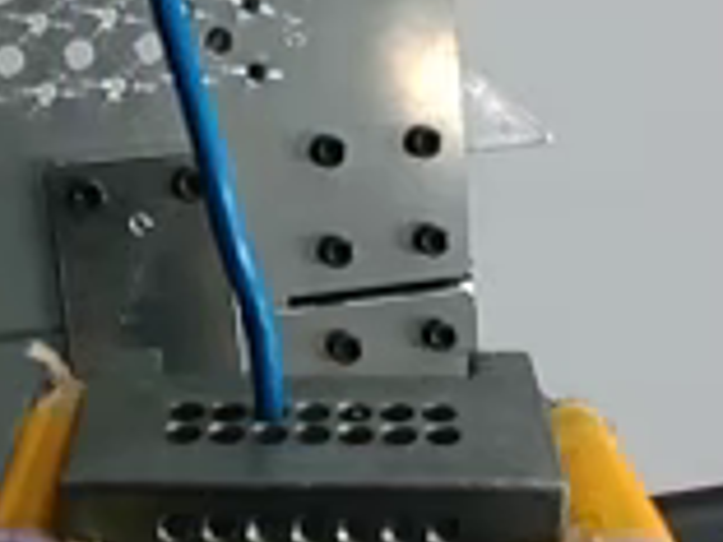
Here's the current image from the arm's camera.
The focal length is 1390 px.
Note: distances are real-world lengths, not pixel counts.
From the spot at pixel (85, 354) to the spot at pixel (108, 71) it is 8.2 centimeters.
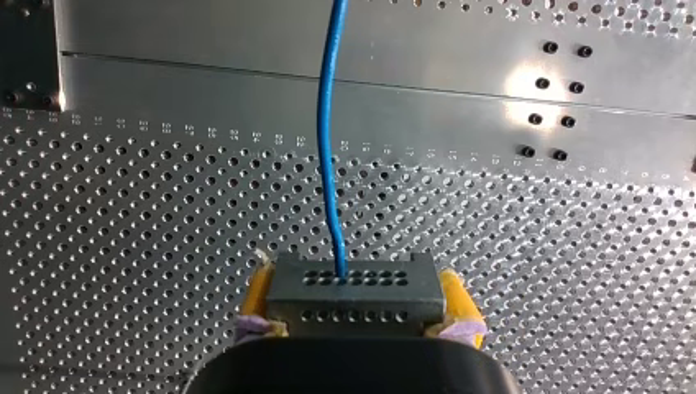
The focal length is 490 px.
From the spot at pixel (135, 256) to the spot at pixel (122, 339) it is 9.4 centimeters.
